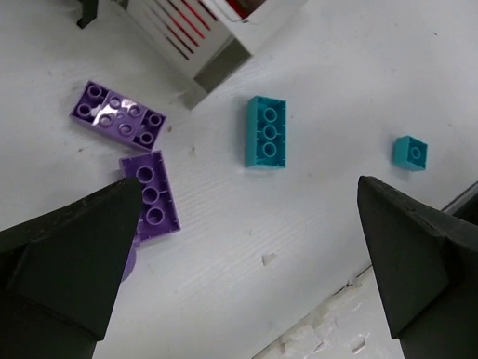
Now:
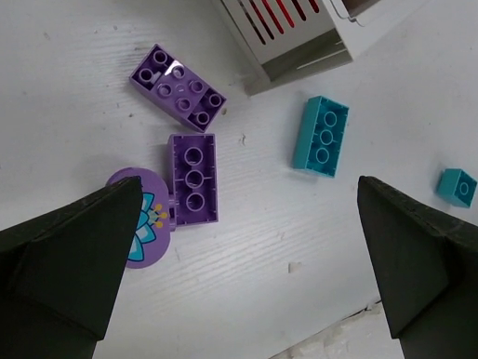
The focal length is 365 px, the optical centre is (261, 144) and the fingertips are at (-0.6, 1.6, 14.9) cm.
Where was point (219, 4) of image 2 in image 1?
[143, 32]
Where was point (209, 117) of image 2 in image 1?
[153, 136]
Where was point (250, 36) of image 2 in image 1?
[176, 55]
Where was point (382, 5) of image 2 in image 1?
[271, 2]
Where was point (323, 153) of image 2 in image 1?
[270, 147]
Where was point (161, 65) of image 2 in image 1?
[98, 98]
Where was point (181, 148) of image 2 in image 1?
[132, 169]
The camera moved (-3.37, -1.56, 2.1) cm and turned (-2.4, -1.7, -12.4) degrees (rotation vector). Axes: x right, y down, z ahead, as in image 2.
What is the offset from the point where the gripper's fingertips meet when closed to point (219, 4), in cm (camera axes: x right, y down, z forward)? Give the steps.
Match in image 1: (143, 32)
Lens distortion: small
With the camera's turn undone = (143, 32) rotated by (2.4, 1.7, 12.4) degrees = (182, -6)
Disparity in x = 182 - 219 = -37 px
Pixels from centre = 182 - 261 = -79 px
Depth = (focal length × move right - pixels from centre × move ahead) / disparity = (365 × (-3.37) - (-79) × 2.1) / (-37) = (-1230.05 - (-165.9)) / (-37) = -1064.15 / (-37) = 28.8 cm
Right of the camera = (x - centre x) × depth / focal length = (219 - 261) × 28.8 / 365 = -3.3 cm
Down from the camera = (y - centre y) × depth / focal length = (4 - 144) × 28.8 / 365 = -11.0 cm
Offset = (right, down, depth) - fingertips = (-3.3, -11.0, 28.8) - (-0.6, 1.6, 14.9) = (-2.7, -12.6, 13.9) cm
Between the fingers? no
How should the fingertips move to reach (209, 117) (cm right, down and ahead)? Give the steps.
Match in image 1: (153, 136)
Lens distortion: small
With the camera's turn undone = (153, 136) rotated by (2.4, 1.7, 12.4) degrees = (170, 99)
Disparity in x = 170 - 209 = -39 px
Pixels from centre = 170 - 261 = -91 px
Depth = (focal length × move right - pixels from centre × move ahead) / disparity = (365 × (-3.37) - (-91) × 2.1) / (-39) = (-1230.05 - (-191.1)) / (-39) = -1038.95 / (-39) = 26.6 cm
Right of the camera = (x - centre x) × depth / focal length = (209 - 261) × 26.6 / 365 = -3.8 cm
Down from the camera = (y - centre y) × depth / focal length = (117 - 144) × 26.6 / 365 = -2.0 cm
Offset = (right, down, depth) - fingertips = (-3.8, -2.0, 26.6) - (-0.6, 1.6, 14.9) = (-3.2, -3.6, 11.7) cm
Between the fingers? no
